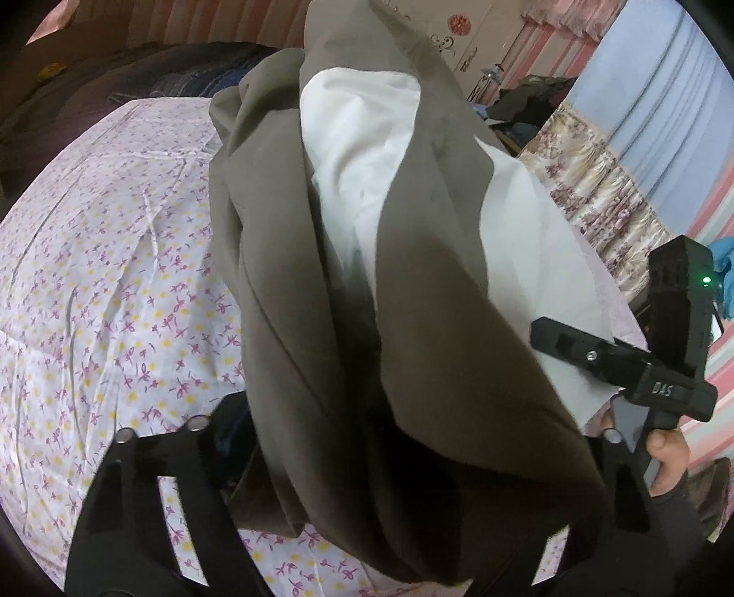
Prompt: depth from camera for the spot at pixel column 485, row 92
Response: 1868 mm.

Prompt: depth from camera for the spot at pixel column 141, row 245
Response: 123 mm.

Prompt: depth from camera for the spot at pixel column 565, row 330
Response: 116 mm.

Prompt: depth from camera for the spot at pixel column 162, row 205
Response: 144 mm.

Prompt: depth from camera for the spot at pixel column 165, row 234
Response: 134 mm.

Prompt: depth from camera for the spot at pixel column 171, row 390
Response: 93 mm.

